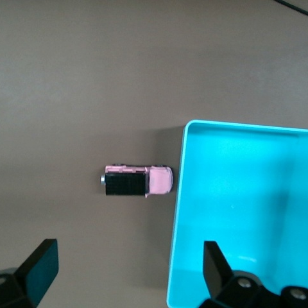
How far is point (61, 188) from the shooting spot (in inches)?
19.28

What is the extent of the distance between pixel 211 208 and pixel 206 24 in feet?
1.14

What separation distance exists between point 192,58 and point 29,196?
0.41 metres

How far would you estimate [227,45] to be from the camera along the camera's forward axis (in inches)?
17.82

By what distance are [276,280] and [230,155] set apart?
0.27 m

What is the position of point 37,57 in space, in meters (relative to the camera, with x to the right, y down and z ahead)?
(-0.216, -0.180, 0.454)

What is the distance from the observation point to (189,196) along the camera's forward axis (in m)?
0.49

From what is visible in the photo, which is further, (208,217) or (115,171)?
(208,217)

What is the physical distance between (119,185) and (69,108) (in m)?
0.17

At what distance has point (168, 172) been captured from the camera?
0.46 m

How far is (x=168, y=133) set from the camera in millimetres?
476

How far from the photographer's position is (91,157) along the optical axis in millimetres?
482

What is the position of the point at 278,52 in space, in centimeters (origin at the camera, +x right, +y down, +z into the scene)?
(22.6, -18.5, 45.5)

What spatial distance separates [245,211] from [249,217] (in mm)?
14

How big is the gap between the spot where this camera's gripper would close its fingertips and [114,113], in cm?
34.1

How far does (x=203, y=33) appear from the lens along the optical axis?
450 mm

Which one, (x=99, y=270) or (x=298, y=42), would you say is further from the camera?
(x=99, y=270)

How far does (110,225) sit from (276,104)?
1.303 ft

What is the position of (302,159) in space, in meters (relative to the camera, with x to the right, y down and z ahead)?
(0.272, 0.010, 0.457)

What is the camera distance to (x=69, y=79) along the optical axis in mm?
460

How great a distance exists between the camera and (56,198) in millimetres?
493

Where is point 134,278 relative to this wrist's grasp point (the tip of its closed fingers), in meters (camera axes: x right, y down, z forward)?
(-0.027, 0.200, 0.353)

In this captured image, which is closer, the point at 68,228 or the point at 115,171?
the point at 115,171

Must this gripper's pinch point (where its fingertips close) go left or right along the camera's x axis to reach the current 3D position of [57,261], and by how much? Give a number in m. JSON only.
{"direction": "left", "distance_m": 0.045}

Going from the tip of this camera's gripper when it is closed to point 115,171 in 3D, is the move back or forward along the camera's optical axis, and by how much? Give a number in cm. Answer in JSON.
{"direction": "forward", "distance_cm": 28.6}
